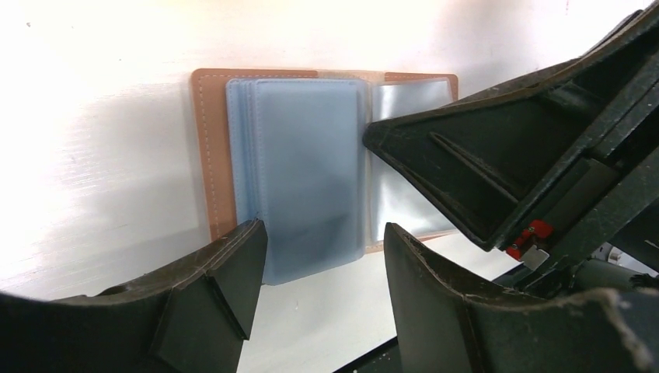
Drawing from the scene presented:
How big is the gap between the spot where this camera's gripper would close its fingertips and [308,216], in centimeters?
2.1

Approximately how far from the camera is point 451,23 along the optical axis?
0.204m

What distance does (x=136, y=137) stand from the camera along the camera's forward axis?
13.3 cm

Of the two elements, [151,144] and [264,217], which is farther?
[264,217]

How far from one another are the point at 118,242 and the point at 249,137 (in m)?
0.069

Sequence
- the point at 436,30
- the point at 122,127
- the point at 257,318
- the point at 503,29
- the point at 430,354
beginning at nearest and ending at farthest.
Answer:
the point at 430,354
the point at 122,127
the point at 257,318
the point at 436,30
the point at 503,29

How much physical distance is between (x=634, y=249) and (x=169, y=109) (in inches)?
7.41

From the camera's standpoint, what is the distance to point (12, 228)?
0.392 feet

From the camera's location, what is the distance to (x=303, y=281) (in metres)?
0.188

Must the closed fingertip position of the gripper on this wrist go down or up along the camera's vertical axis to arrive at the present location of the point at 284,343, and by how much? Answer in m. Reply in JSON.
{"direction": "down", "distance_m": 0.070}

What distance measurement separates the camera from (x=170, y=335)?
2.59 inches

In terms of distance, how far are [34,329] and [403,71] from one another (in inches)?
7.50

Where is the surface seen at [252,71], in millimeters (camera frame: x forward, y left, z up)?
(151, 36, 54)

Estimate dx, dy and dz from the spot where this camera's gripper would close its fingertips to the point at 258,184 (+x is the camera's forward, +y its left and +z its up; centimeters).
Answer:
(0.3, 2.9, 1.9)

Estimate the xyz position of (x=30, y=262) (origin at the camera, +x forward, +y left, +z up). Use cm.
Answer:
(12.4, 11.3, -2.7)

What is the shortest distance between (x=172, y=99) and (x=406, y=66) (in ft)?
0.413

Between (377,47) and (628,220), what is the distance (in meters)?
0.134

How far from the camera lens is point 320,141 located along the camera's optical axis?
6.36 inches

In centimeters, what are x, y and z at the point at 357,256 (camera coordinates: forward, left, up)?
(19.4, -1.3, -3.8)

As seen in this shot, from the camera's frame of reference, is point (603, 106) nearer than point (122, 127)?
Yes

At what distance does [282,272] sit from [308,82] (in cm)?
9.2

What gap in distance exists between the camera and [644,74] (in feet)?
0.319

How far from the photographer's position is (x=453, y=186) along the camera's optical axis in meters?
0.147

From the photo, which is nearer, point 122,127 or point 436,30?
point 122,127

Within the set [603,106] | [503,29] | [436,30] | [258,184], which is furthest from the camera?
[503,29]

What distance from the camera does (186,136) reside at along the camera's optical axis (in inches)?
5.59

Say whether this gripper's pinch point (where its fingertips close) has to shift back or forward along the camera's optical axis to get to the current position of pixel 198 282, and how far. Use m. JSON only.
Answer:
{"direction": "back", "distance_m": 0.069}
